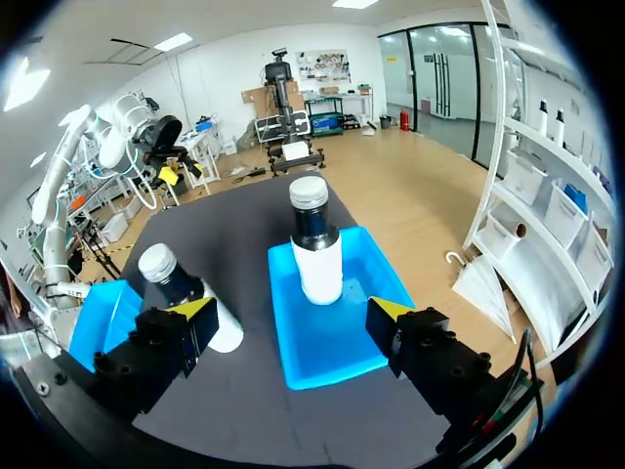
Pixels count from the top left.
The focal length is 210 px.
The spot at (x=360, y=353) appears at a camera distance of 245 mm.
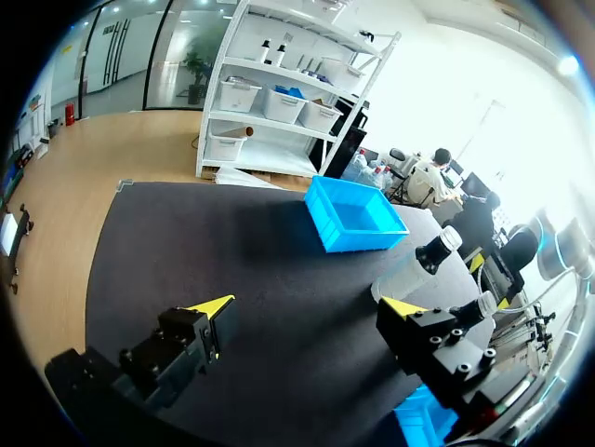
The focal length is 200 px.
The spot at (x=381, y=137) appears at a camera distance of 2203 mm.
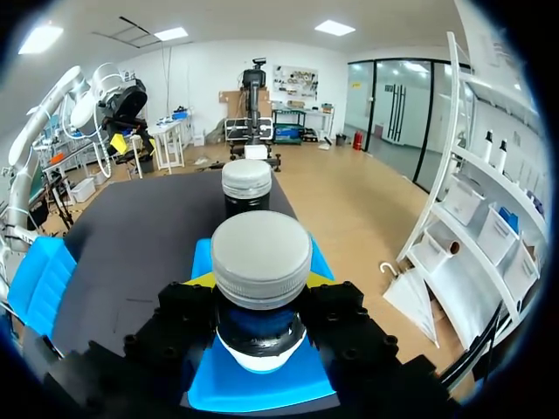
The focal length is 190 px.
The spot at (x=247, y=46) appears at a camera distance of 2927 mm.
